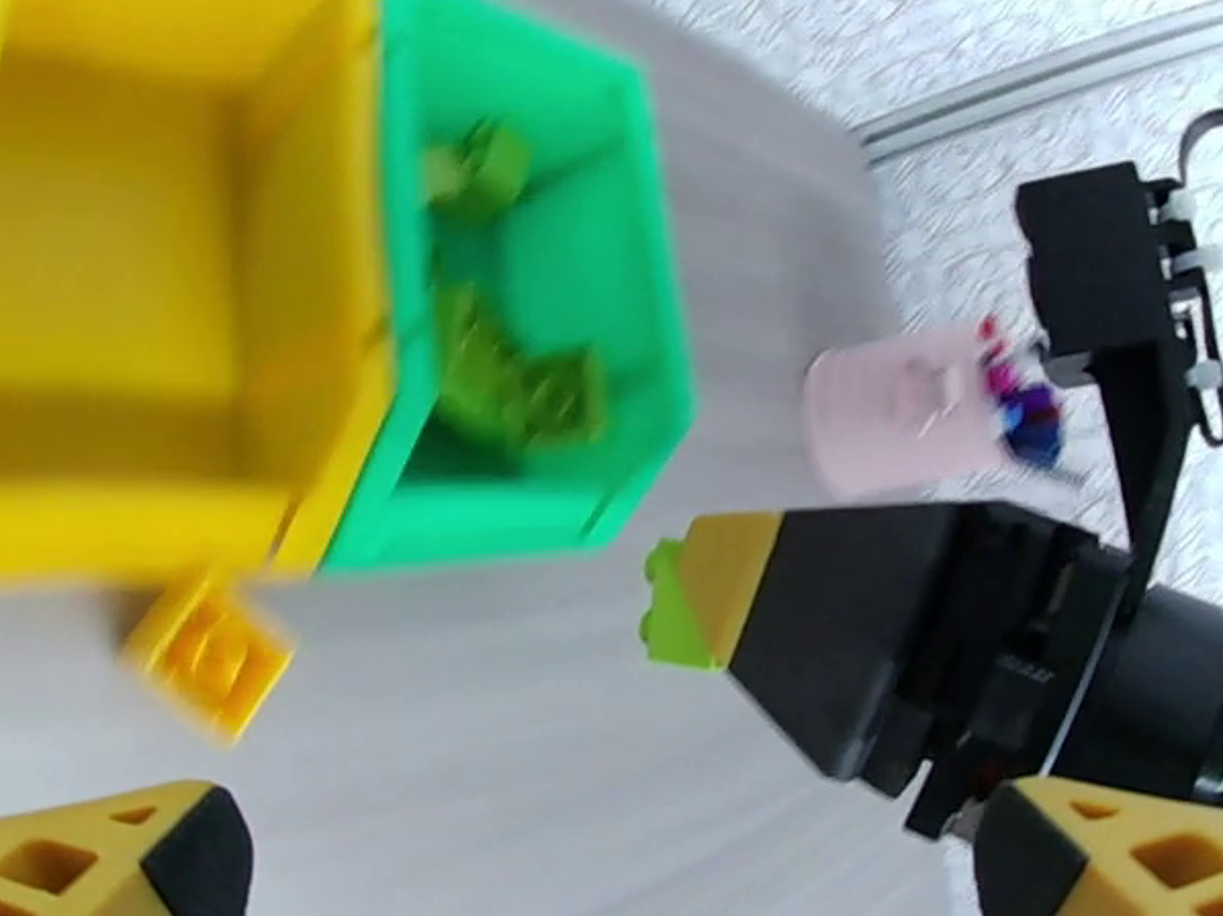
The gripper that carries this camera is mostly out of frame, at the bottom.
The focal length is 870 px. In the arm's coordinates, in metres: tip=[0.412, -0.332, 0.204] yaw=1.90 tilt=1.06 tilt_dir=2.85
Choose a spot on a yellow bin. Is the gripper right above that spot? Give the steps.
Yellow bin: at (88, 307)
Spot straight below the gripper: (124, 744)
Gap right in the picture ≈ -0.032 m
Gap up in the picture ≈ 0.125 m
Picture right, in the arm's axes = (cos(yaw), sin(yaw)) = (cos(1.90), sin(1.90)) = (-0.323, 0.946)
Picture up, in the arm's axes = (-sin(yaw), cos(yaw)) = (-0.946, -0.323)
Move = gap right × picture right + gap up × picture up = -0.032 × (-0.323, 0.946) + 0.125 × (-0.946, -0.323) = (-0.108, -0.071) m
Goal = tip + move = (0.412, -0.332) + (-0.108, -0.071) = (0.304, -0.403) m
Length of the move = √((-0.108)² + (-0.071)²) = 0.129 m
Lined up (within 0.02 m)? 0.129 ≥ 0.02, so no
